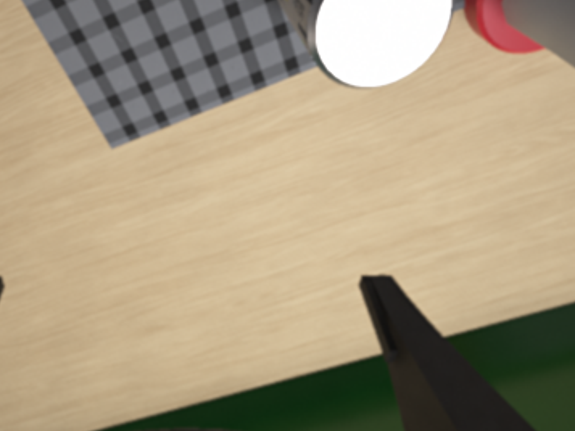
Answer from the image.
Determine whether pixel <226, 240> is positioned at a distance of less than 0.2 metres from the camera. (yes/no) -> no
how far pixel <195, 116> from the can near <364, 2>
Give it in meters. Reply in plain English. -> The can near <364, 2> lies at a distance from pixel <195, 116> of about 0.180 metres.
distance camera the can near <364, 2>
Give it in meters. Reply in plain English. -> Relative to the camera, the can near <364, 2> sits at a depth of 0.264 metres.
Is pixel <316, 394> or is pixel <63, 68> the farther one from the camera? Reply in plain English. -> Depth comparison of pixel <316, 394> and pixel <63, 68>: the farther is pixel <316, 394>.
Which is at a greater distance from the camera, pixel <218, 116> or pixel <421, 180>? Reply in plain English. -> Looking at pixel <218, 116> and pixel <421, 180>, the one further back is pixel <421, 180>.
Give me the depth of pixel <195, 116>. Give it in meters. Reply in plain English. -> In this image, the depth of pixel <195, 116> is roughly 0.404 metres.
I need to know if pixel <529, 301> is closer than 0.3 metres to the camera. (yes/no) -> no
